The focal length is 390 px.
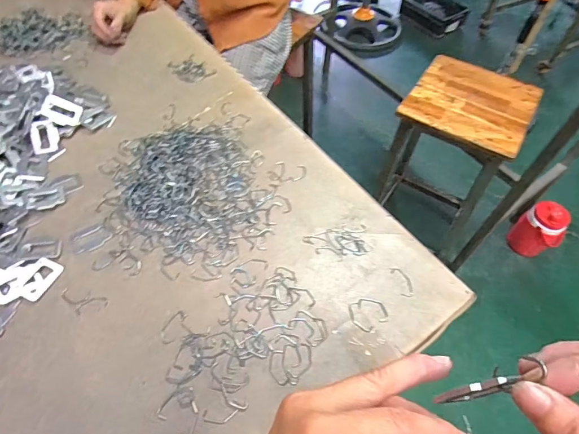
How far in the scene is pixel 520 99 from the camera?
1.010m

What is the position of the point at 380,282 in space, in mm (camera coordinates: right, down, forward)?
(120, 86, 513)

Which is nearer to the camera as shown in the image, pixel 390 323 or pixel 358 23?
pixel 390 323

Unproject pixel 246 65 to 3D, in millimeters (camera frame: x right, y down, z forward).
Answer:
(-111, -390, 996)

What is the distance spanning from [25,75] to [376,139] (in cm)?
157.5

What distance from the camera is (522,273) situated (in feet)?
4.764

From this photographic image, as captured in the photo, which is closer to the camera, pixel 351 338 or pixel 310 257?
pixel 351 338

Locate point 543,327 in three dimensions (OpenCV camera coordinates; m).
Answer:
(0.881, 0.384, 1.341)

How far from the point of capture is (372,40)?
2471 mm

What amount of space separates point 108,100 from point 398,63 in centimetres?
218.6

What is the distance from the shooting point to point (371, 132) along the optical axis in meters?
1.980

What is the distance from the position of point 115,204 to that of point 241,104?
0.292 m

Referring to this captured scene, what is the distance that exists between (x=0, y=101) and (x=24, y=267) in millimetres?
334

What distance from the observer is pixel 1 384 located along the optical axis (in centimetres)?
43.3

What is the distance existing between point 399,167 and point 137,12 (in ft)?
3.222

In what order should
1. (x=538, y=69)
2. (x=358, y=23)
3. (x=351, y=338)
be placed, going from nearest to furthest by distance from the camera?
(x=351, y=338)
(x=538, y=69)
(x=358, y=23)

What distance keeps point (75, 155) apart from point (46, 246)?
18.0 centimetres

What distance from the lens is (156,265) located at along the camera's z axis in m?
0.519

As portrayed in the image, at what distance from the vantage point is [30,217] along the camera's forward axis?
1.826 ft

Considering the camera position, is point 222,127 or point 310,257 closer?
point 310,257

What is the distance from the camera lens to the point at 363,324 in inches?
18.93

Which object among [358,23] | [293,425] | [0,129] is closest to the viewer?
[293,425]

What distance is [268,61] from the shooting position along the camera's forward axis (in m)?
1.032
